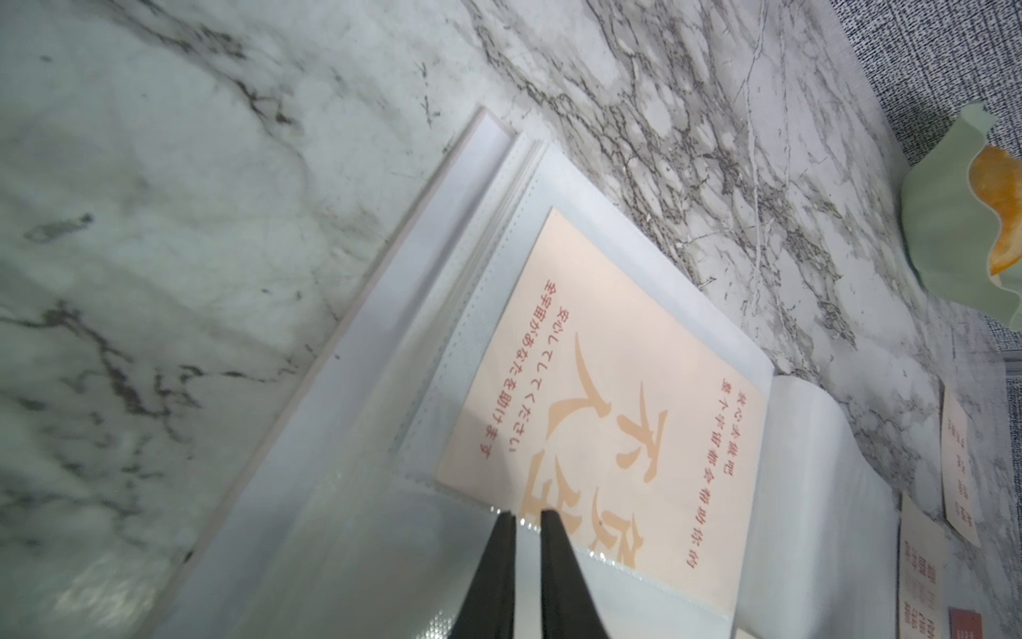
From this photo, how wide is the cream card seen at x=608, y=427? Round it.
4 inches
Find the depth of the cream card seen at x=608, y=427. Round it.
5 inches
